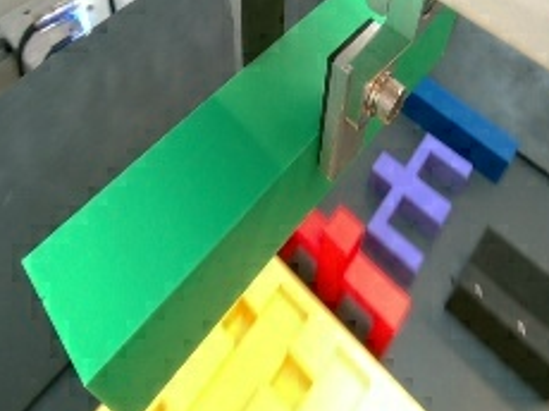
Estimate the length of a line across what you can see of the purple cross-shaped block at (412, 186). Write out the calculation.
True span ≈ 15.6 cm
Edge pixels: (376, 252), (437, 141)
Span in pixels = sqrt((437 - 376)^2 + (252 - 141)^2) = 127 px
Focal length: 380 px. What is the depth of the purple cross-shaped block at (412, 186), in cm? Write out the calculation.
Depth = focal length * true span / span in pixels = 380 * 15.6 / 127 = 46.7 cm
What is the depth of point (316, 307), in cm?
37.3
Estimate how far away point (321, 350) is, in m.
0.354
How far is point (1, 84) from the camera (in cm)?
62.0
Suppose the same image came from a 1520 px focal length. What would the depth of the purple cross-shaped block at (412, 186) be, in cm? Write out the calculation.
Depth = focal length * true span / span in pixels = 1520 * 15.6 / 127 = 186.7 cm
